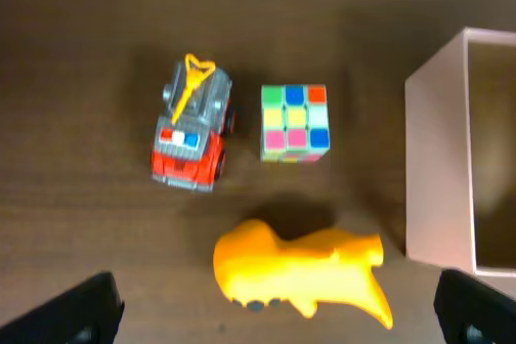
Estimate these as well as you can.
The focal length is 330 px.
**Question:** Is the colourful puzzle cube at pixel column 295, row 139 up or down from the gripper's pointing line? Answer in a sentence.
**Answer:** Shift down.

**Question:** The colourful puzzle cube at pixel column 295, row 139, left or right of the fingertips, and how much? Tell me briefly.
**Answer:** From here, 11 mm to the right.

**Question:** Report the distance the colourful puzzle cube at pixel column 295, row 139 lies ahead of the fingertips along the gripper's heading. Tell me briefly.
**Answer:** The colourful puzzle cube at pixel column 295, row 139: 192 mm.

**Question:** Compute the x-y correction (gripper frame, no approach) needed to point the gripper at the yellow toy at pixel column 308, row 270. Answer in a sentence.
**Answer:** Move 21 mm to the right and 111 mm down.

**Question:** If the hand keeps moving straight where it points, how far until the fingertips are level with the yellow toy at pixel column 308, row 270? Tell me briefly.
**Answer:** 127 mm ahead.

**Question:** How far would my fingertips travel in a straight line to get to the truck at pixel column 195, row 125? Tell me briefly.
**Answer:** 193 mm, roughly.

